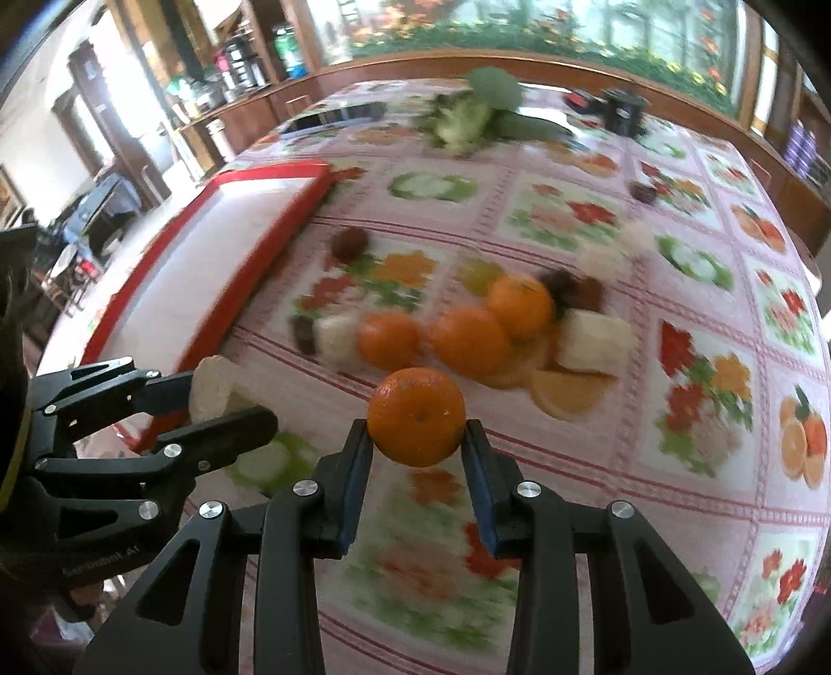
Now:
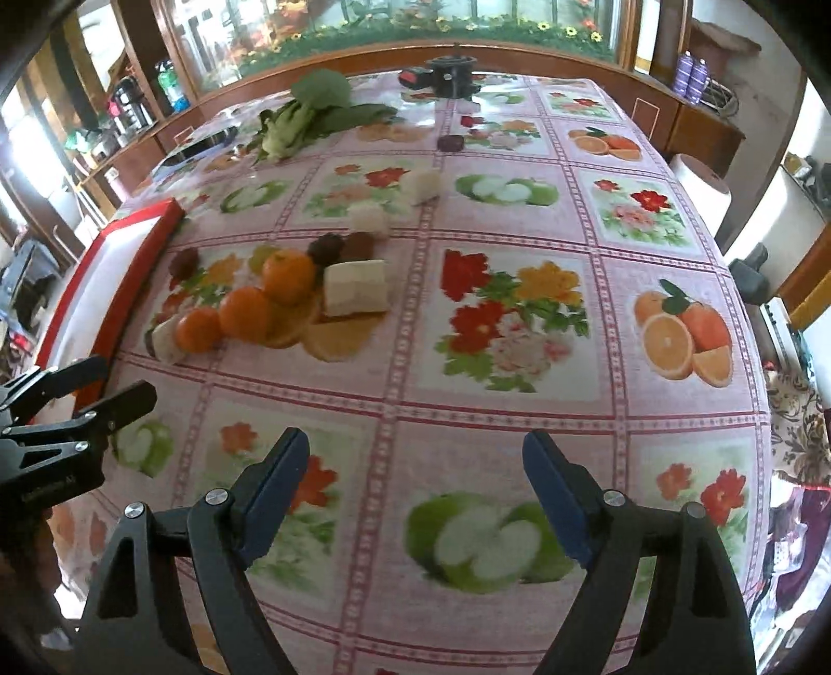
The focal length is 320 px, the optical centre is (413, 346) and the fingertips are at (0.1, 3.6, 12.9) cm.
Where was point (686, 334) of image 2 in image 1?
[804, 440]
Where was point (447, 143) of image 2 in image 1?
[642, 192]
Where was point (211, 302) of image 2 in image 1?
[392, 304]
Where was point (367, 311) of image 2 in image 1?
[603, 372]
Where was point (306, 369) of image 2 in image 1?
[529, 421]
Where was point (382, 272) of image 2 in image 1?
[630, 337]
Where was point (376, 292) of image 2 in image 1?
[618, 355]
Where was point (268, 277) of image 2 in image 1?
[503, 304]
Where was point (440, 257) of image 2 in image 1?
[655, 326]
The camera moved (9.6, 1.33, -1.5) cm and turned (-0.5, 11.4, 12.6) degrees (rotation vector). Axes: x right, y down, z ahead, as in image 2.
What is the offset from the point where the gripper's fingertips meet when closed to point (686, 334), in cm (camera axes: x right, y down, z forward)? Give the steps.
Match in image 1: (804, 440)
Lens distortion: too large to triangulate
Depth ≈ 15.2 cm
Right of the camera ≈ 17.9 cm
Down from the camera ≈ -0.8 cm
Offset = (right, down, depth) - fingertips = (17.9, -0.8, 15.2) - (0.1, 3.6, 12.9) = (17.8, -4.4, 2.3) cm
Would the fingertips close on that exact spot? no
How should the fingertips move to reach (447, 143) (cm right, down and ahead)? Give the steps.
Match in image 1: (642, 192)
Lens distortion: too large to triangulate
Depth ≈ 25.8 cm
Right of the camera ≈ 3.3 cm
Down from the camera ≈ -19.3 cm
Offset = (right, down, depth) - fingertips = (3.3, -19.3, 25.8) - (0.1, 3.6, 12.9) = (3.2, -22.9, 12.9) cm
Would the fingertips close on that exact spot? no
